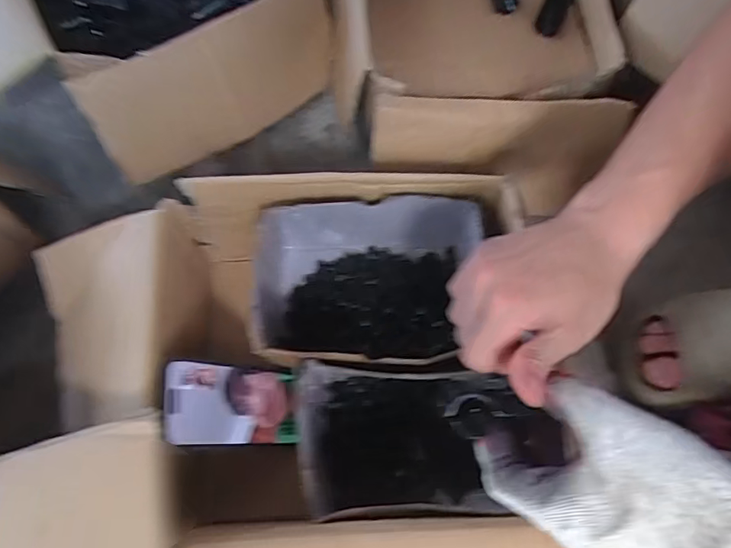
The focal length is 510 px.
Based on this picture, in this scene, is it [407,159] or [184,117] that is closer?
[407,159]

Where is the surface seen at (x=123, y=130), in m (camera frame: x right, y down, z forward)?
(-0.277, -0.164, 0.582)

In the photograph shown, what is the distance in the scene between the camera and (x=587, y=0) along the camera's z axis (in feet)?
1.988

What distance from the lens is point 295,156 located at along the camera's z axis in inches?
25.43

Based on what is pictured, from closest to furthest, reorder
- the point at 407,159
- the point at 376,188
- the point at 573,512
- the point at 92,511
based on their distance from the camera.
the point at 573,512, the point at 92,511, the point at 376,188, the point at 407,159

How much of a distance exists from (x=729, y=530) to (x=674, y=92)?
0.280 m

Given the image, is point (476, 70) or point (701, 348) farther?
point (476, 70)

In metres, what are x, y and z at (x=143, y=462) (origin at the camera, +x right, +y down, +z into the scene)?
(-0.150, 0.127, 0.342)

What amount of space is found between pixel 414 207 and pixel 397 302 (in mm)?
100

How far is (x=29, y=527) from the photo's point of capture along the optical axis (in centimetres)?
33.4

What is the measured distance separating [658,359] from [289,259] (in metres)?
0.391

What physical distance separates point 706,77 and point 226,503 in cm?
50.7

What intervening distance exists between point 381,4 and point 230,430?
54.0 centimetres

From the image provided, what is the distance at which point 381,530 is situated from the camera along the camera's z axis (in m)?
0.351

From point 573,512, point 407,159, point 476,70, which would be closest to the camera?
point 573,512

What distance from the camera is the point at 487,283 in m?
0.326

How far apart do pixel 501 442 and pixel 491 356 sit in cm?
5.5

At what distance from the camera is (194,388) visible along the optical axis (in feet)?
1.361

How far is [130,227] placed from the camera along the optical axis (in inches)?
17.98

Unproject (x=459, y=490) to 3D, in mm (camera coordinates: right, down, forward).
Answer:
(85, 196, 460)

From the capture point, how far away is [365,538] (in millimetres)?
344

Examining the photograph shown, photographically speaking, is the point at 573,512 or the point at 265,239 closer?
the point at 573,512

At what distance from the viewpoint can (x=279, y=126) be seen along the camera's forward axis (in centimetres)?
66.4
